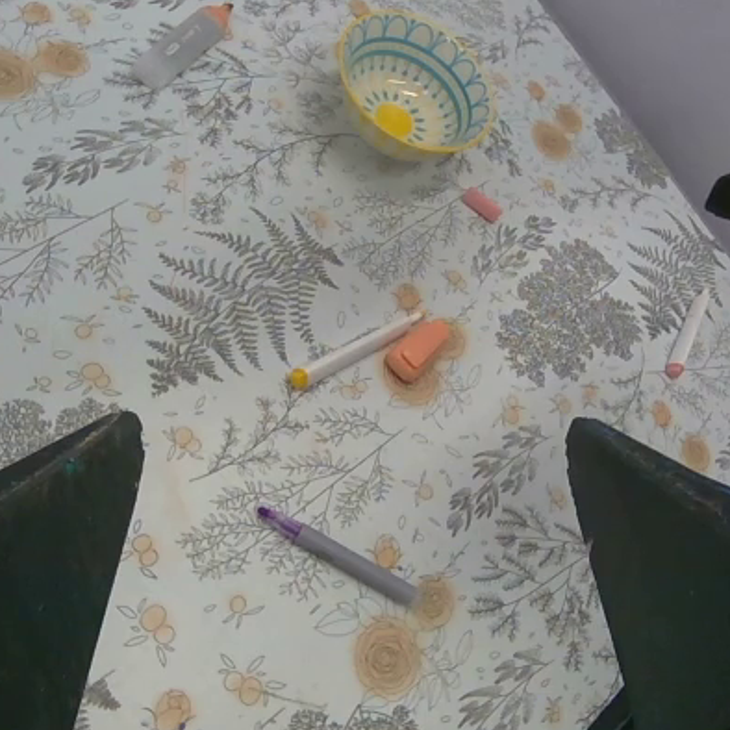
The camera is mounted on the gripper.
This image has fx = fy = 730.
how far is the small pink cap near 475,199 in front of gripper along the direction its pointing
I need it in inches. About 14 inches.
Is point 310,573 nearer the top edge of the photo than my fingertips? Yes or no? No.
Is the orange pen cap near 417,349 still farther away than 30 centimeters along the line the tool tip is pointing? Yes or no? No.
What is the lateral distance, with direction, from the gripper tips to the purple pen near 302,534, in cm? 3 centimeters left.
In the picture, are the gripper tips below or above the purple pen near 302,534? Above.
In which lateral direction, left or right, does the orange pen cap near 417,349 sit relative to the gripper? Right.
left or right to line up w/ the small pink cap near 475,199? Right.
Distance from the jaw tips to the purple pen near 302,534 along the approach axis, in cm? About 9 centimeters.
